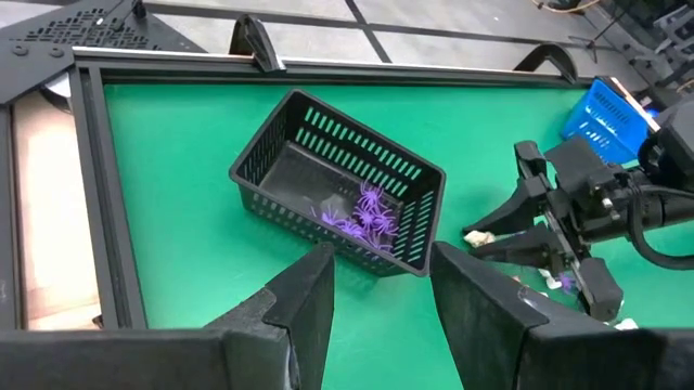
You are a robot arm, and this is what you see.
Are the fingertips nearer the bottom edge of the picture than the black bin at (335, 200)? yes
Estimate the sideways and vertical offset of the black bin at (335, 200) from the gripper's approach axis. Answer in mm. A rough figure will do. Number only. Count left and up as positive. [24, -58]
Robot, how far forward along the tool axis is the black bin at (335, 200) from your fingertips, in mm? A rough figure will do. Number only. 209
